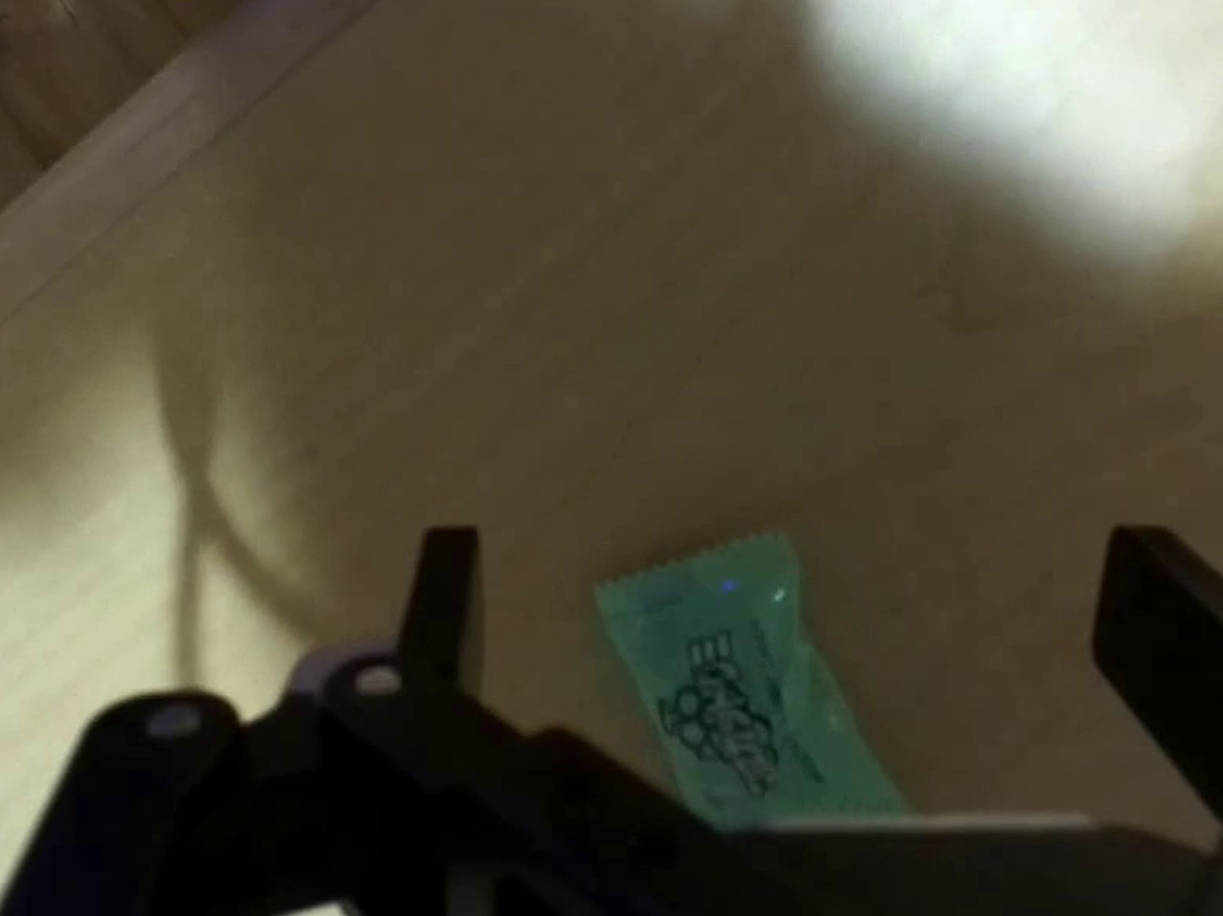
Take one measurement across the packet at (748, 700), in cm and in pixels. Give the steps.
Real size ≈ 3.2 cm
Edge pixels: (659, 739), (825, 667)
Size in the image = √((825 − 659)² + (739 − 667)²) = 181 px
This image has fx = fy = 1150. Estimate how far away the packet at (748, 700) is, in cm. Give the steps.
Distance = focal length × real size / size in the image = 1150 × 3.2 / 181 = 20.3 cm
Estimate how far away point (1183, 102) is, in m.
0.18
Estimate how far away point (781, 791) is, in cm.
20.1
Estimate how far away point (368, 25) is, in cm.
21.3
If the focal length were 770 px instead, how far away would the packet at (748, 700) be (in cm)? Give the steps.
Distance = focal length × real size / size in the image = 770 × 3.2 / 181 = 13.6 cm
